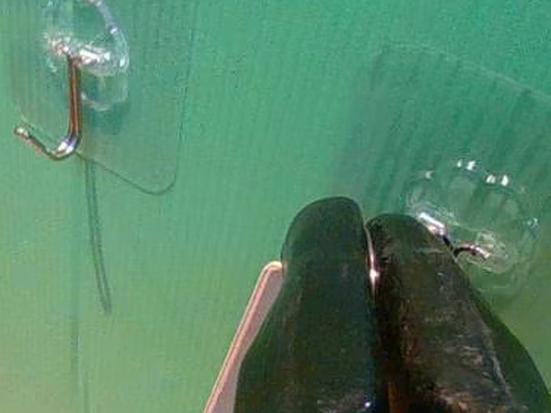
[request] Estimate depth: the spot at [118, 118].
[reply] 15 cm
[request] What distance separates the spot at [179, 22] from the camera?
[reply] 13 cm
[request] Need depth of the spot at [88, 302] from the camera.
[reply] 20 cm
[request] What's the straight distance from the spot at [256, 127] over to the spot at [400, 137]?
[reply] 3 cm
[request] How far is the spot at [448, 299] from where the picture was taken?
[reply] 8 cm
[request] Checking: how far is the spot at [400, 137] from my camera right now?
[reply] 11 cm
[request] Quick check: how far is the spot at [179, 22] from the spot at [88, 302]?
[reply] 11 cm
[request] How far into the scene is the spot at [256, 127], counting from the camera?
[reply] 13 cm
